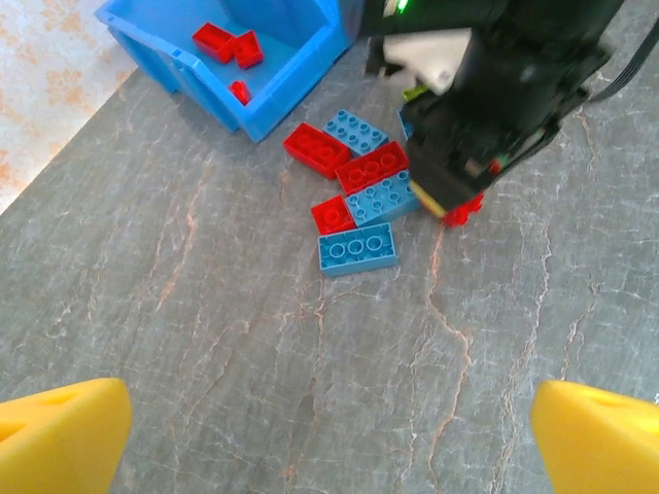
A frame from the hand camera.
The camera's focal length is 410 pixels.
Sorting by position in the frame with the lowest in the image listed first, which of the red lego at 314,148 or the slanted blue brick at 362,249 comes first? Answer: The slanted blue brick.
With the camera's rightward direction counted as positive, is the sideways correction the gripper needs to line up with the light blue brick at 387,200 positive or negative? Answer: Positive.
